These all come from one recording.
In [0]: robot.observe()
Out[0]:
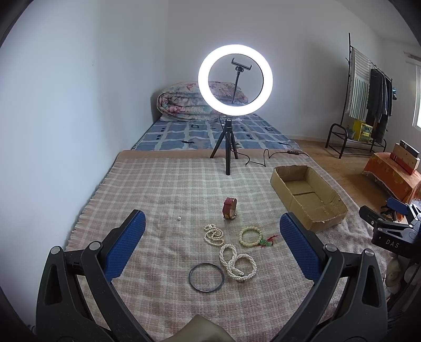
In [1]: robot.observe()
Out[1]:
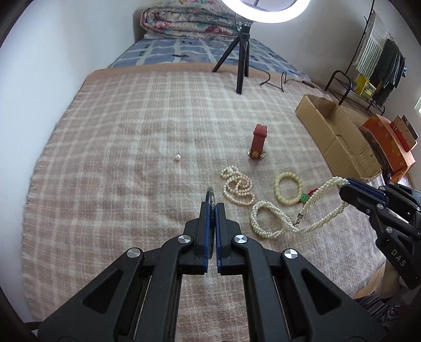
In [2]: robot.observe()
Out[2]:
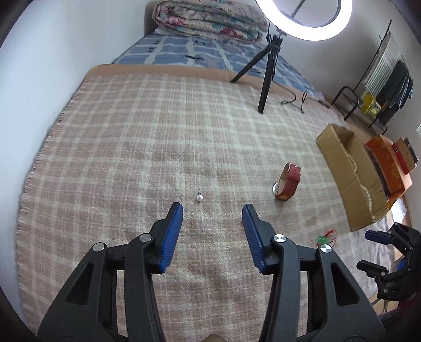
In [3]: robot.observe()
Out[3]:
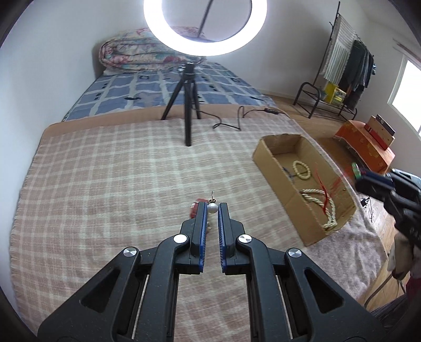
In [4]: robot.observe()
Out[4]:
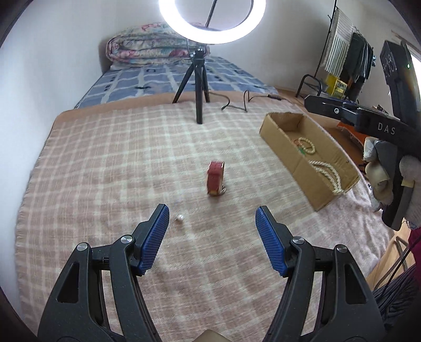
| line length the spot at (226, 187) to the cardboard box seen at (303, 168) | 0.160 m |
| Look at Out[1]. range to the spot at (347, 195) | 0.115 m |
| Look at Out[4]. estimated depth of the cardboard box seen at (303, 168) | 0.289 m |
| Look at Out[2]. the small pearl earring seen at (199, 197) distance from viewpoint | 0.210 m |
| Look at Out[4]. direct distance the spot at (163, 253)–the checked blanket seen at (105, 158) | 0.229 m |
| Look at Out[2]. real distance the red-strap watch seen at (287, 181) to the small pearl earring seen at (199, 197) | 0.121 m |
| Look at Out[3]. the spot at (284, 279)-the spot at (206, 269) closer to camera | the spot at (284, 279) |
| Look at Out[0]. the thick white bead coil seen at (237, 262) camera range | 0.303 m |
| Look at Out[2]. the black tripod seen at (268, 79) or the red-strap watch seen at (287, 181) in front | the red-strap watch |
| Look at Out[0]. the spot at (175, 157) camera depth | 0.705 m |
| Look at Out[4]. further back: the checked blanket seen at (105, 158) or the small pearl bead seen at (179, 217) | the checked blanket |
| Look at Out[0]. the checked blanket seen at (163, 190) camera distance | 0.506 m |
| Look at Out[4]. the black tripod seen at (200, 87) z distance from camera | 0.391 m |
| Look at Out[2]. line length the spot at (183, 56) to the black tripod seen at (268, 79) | 0.371 m |
